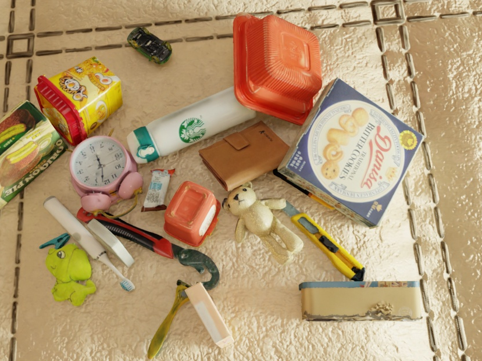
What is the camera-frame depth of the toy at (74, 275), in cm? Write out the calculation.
Edge pixels: (64, 245), (79, 306)
Real span across the line of sight ~ 10.3 cm
Span in pixels = sqrt((79 - 64)**2 + (306 - 245)**2) = 63 px
Focal length ~ 530 px
Depth = focal length * real span / span in pixels = 530 * 10.3 / 63 = 86.7 cm
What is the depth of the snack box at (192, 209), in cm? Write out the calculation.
Edge pixels: (205, 187), (179, 240)
Real span across the line of sight ~ 9.7 cm
Span in pixels = sqrt((205 - 179)**2 + (240 - 187)**2) = 59 px
Depth = focal length * real span / span in pixels = 530 * 9.7 / 59 = 87.1 cm
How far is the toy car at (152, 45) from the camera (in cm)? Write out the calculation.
Edge pixels: (129, 33), (169, 58)
Real span across the line of sight ~ 8.8 cm
Span in pixels = sqrt((169 - 129)**2 + (58 - 33)**2) = 47 px
Depth = focal length * real span / span in pixels = 530 * 8.8 / 47 = 99.2 cm
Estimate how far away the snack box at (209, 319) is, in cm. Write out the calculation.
Edge pixels: (192, 285), (227, 345)
Real span across the line of sight ~ 10.2 cm
Span in pixels = sqrt((227 - 192)**2 + (345 - 285)**2) = 69 px
Depth = focal length * real span / span in pixels = 530 * 10.2 / 69 = 78.3 cm
